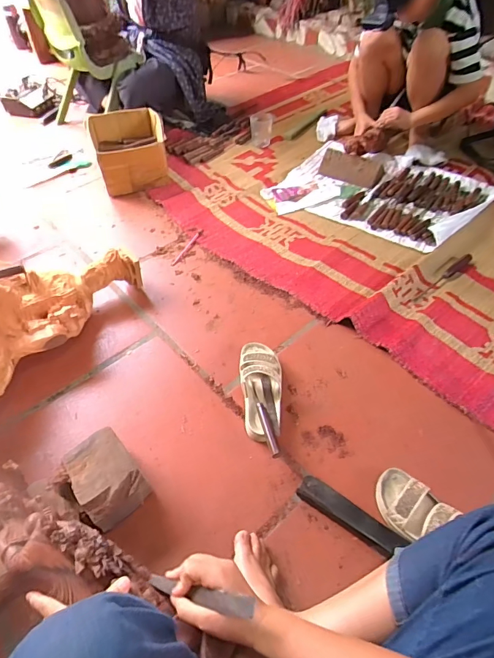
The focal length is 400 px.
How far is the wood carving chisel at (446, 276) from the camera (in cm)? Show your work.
Endpoints: (410, 300), (472, 261)
Real size ≈ 19.9 cm
Size in the image = √((472 - 410)² + (300 - 261)²) = 73 px
Depth = focal length · real size / size in the image = 400 · 19.9 / 73 = 109.0 cm
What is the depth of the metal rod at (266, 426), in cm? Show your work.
Endpoints: (259, 402), (276, 457)
Real size ≈ 11.3 cm
Size in the image = √((276 - 259)² + (457 - 402)²) = 58 px
Depth = focal length · real size / size in the image = 400 · 11.3 / 58 = 77.9 cm
